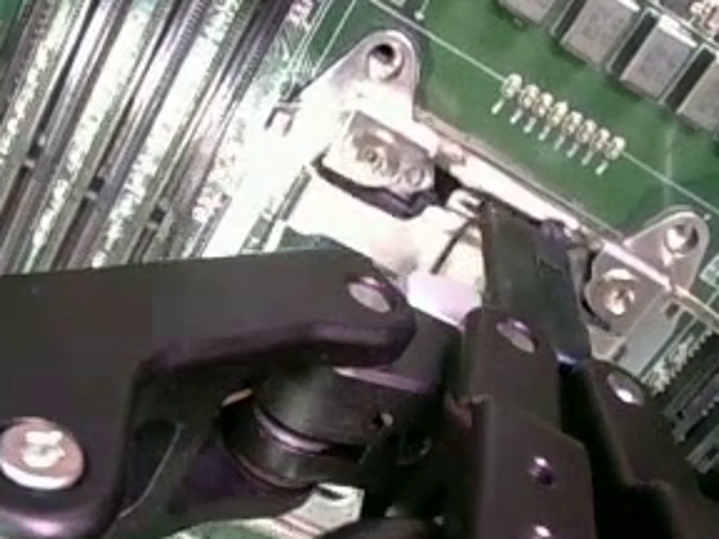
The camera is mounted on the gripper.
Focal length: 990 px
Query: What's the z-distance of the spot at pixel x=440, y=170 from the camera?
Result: ~154 mm
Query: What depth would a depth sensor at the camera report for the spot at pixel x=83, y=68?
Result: ~151 mm
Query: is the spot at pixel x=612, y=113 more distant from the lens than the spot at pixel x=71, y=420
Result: yes
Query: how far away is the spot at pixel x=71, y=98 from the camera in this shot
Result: ~153 mm
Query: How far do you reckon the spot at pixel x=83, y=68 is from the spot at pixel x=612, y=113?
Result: ~80 mm
